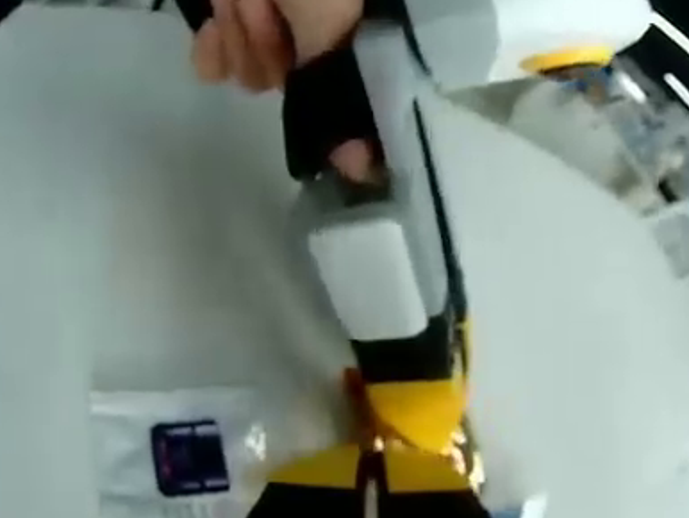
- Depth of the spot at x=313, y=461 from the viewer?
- I'd say 9.6 cm.
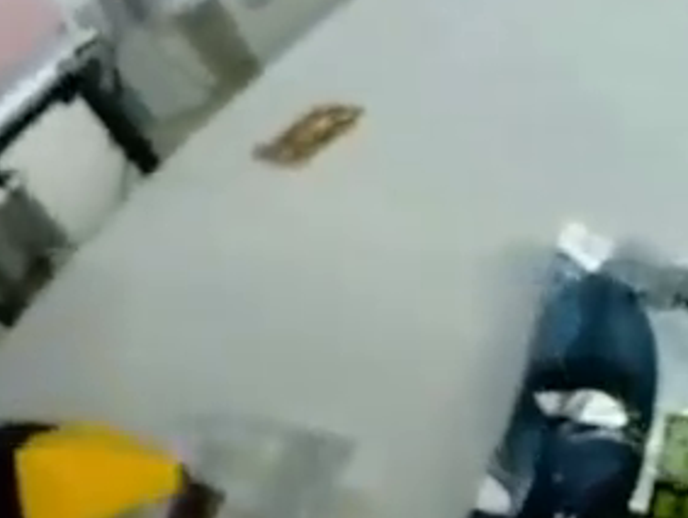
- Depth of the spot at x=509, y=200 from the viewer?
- I'd say 20.5 cm.
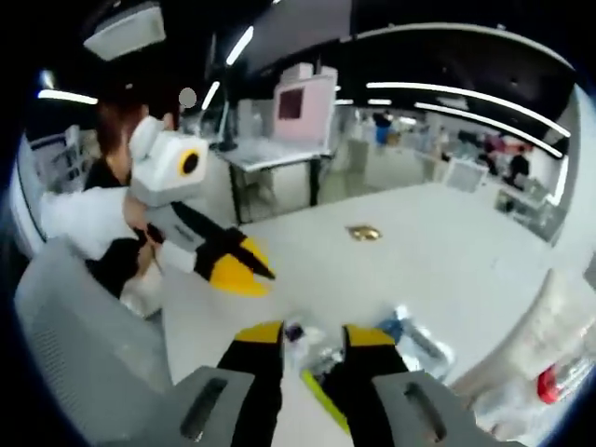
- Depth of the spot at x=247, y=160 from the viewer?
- I'd say 47.0 cm.
